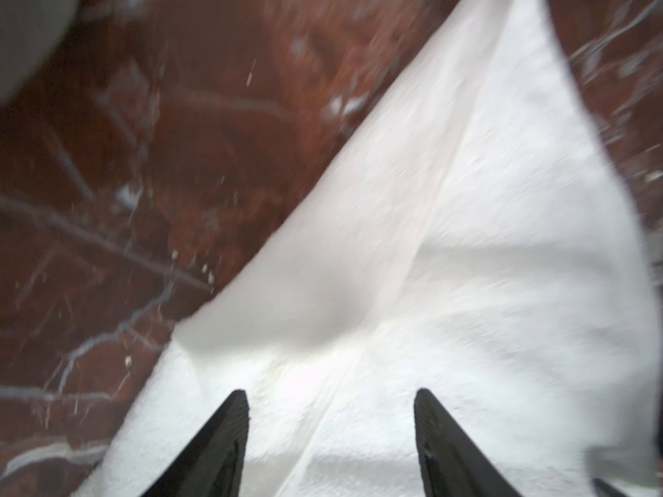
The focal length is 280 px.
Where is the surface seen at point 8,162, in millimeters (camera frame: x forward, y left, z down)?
(128, 149, -37)

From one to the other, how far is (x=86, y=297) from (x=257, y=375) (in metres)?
0.093

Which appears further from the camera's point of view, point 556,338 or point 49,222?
point 556,338

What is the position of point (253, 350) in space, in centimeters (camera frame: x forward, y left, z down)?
(15.1, 4.2, 5.1)

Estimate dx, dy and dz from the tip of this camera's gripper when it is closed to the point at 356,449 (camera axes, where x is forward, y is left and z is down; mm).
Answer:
(70, -15, 60)

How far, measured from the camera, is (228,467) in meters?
0.081

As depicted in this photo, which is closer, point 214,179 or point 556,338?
point 214,179

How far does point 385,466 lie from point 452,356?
7.4 centimetres

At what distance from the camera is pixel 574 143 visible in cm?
15.5

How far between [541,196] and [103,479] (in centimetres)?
28.2

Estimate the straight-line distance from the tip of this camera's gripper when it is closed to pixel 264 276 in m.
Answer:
0.073

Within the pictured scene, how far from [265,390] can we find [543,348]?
164 millimetres

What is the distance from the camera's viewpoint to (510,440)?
0.173 metres

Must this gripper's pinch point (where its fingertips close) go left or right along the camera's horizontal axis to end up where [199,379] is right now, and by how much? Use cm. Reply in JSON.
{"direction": "left", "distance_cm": 7.0}

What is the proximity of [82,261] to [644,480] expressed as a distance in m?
0.365

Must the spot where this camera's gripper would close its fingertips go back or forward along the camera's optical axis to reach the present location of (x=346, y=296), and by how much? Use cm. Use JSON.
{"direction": "forward", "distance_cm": 5.8}

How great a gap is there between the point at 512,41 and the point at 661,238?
0.143 meters

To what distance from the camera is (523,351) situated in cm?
16.5

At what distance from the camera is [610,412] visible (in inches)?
7.00

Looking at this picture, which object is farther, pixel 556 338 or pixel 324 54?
pixel 556 338

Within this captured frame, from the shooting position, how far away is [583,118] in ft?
0.504

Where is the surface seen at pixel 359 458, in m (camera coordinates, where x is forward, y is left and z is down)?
(0.166, -0.017, 0.116)

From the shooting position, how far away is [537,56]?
5.76 inches

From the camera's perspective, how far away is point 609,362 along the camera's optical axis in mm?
173

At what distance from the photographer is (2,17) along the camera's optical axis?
0.120m
